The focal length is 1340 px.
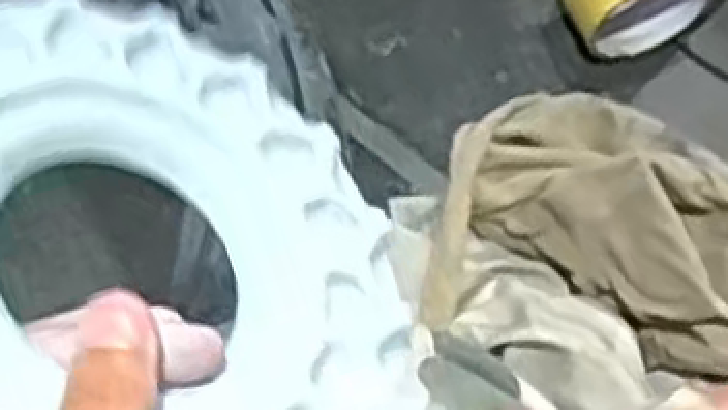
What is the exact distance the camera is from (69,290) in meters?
0.827

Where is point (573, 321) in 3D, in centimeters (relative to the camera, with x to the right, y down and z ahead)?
(11.1, 6.2, 72.0)

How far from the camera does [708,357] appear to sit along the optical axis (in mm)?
713

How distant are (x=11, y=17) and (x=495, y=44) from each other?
0.579 meters

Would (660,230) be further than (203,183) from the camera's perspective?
Yes

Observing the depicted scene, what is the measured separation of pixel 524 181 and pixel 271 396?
17.21 inches

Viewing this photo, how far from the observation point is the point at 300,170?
15.55 inches

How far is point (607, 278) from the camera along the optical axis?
2.407 ft

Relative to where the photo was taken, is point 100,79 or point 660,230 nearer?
point 100,79

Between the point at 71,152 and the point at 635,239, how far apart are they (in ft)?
1.341

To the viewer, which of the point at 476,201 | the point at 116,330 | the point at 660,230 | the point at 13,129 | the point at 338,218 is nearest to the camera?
the point at 116,330

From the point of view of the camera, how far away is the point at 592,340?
71.4 cm

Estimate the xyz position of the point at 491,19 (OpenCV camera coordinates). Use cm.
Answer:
(8.5, -12.5, 92.4)

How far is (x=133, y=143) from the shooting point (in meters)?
0.372

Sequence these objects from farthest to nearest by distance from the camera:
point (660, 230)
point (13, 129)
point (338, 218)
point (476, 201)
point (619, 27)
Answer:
1. point (619, 27)
2. point (476, 201)
3. point (660, 230)
4. point (338, 218)
5. point (13, 129)

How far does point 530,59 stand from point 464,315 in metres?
0.231

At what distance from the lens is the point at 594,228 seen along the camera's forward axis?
2.379ft

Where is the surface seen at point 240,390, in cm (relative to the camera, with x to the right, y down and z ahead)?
(-3.2, 4.8, 34.5)

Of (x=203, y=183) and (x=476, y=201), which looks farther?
(x=476, y=201)

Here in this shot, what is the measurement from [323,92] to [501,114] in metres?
0.114

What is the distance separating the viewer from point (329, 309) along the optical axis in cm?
37.2

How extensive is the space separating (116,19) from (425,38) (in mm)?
537

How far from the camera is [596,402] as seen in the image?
0.711 metres
